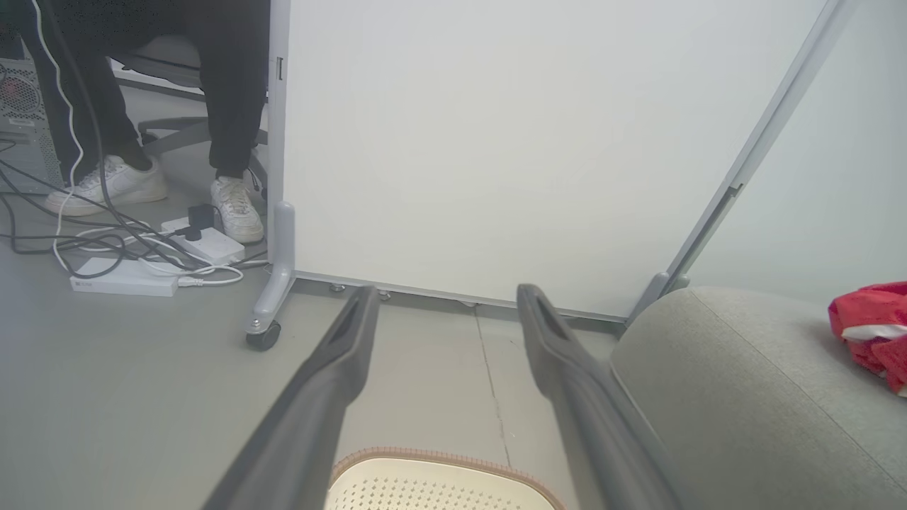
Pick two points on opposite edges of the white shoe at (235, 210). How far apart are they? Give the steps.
Physical size ≈ 20.4 cm
Edges: (221, 176), (250, 242)
Size in pixels = √((250 - 221)² + (242 - 176)²) = 72 px
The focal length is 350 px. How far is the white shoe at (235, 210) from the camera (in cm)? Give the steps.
Depth = focal length × physical size / size in pixels = 350 × 20.4 / 72 = 99.2 cm
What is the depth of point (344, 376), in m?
0.080
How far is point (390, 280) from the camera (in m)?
0.795
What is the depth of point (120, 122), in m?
0.860
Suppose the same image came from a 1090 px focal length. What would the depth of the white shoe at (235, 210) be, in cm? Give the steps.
Depth = focal length × physical size / size in pixels = 1090 × 20.4 / 72 = 308.8 cm
